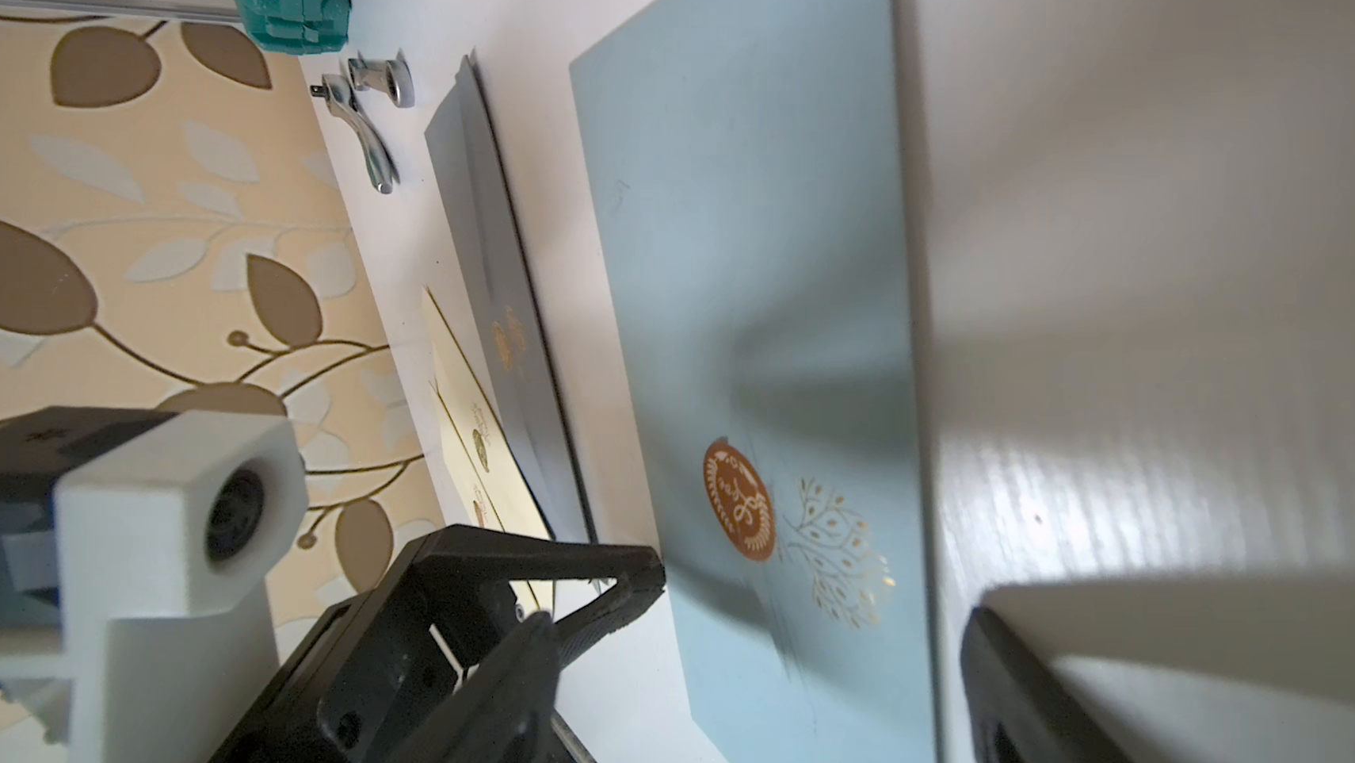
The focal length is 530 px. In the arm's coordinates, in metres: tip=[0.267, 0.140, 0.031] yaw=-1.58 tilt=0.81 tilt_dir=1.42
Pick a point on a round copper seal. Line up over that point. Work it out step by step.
Round copper seal: at (734, 485)
Going straight down, the gripper lands at: (854, 562)
Error right in the image ≈ -0.039 m
Error up in the image ≈ -0.001 m
Image right, in the arm's axes = (cos(yaw), sin(yaw)) = (cos(-1.58), sin(-1.58)) = (-0.009, -1.000)
Image up, in the arm's axes = (-sin(yaw), cos(yaw)) = (1.000, -0.009)
Move = error right × image right + error up × image up = -0.039 × (-0.009, -1.000) + (-0.001) × (1.000, -0.009) = (-0.001, 0.039) m
Target = tip + move = (0.267, 0.140) + (-0.001, 0.039) = (0.266, 0.179) m
Length of the move = √((-0.001)² + 0.039²) = 0.039 m
Already lined up (within 0.02 m)? 0.039 ≥ 0.02, so no
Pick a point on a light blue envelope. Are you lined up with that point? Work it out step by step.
Light blue envelope: at (734, 95)
Going straight down, the gripper lands at: (854, 562)
Error right in the image ≈ -0.033 m
Error up in the image ≈ 0.087 m
Image right, in the arm's axes = (cos(yaw), sin(yaw)) = (cos(-1.58), sin(-1.58)) = (-0.009, -1.000)
Image up, in the arm's axes = (-sin(yaw), cos(yaw)) = (1.000, -0.009)
Move = error right × image right + error up × image up = -0.033 × (-0.009, -1.000) + 0.087 × (1.000, -0.009) = (0.087, 0.032) m
Target = tip + move = (0.267, 0.140) + (0.087, 0.032) = (0.354, 0.172) m
Length of the move = √(0.087² + 0.032²) = 0.093 m
Lined up (within 0.02 m)? 0.093 ≥ 0.02, so no
